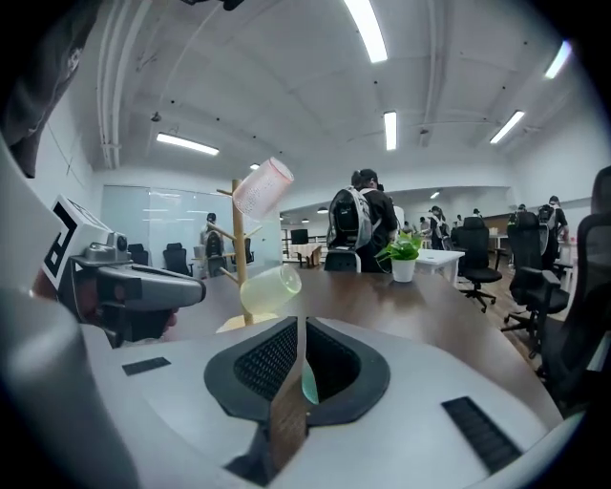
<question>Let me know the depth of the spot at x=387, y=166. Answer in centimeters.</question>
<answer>361cm</answer>
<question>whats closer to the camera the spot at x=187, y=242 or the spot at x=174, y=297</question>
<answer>The spot at x=174, y=297</answer>
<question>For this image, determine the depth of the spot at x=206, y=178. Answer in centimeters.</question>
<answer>336cm</answer>
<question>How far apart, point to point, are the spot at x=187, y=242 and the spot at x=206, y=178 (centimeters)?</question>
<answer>182cm</answer>
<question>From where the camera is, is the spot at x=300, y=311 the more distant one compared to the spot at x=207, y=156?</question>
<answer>No</answer>
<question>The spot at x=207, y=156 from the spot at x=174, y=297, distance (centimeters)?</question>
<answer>473cm</answer>
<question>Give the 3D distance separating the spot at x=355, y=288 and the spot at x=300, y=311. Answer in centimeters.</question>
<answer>26cm</answer>
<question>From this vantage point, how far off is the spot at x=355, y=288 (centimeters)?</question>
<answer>54cm</answer>
